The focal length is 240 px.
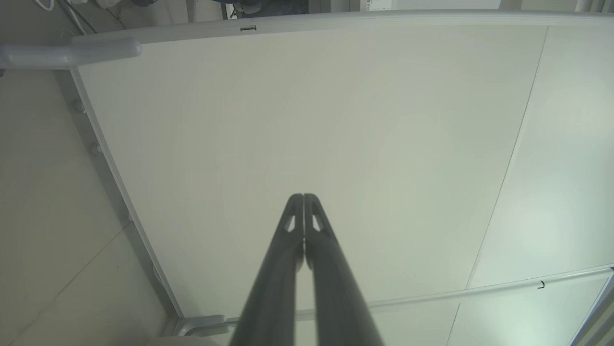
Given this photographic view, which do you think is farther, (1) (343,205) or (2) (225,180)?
(1) (343,205)

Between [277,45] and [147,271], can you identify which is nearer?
[277,45]

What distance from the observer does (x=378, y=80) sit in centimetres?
60.4

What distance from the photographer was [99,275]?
0.636 meters

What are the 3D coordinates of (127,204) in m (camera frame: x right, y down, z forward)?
(-0.545, 0.063, 0.697)

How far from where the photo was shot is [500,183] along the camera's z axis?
0.765 m

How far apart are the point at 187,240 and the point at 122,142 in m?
0.354

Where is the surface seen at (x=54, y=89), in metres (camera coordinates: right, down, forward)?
(-0.639, -0.240, 0.555)

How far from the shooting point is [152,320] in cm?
84.9

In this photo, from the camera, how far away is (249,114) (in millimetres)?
615

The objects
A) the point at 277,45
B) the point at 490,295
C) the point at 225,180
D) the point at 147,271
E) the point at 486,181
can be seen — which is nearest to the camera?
the point at 277,45

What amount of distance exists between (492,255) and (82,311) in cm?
136.5

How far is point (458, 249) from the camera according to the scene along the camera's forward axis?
0.881 metres

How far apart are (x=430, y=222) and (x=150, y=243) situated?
95.9 centimetres

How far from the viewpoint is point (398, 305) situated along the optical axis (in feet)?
3.229

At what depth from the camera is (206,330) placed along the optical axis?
98.1 centimetres

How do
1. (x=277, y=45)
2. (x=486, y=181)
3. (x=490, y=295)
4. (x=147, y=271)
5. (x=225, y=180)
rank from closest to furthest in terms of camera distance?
(x=277, y=45), (x=225, y=180), (x=486, y=181), (x=147, y=271), (x=490, y=295)

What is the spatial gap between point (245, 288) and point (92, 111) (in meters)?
0.738

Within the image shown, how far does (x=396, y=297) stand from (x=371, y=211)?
461 mm

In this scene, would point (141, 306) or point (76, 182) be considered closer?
point (76, 182)

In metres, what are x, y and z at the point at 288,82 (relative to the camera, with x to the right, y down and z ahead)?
(-0.046, -0.255, 0.588)

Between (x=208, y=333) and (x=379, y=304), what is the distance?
736 mm

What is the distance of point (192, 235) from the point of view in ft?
2.513
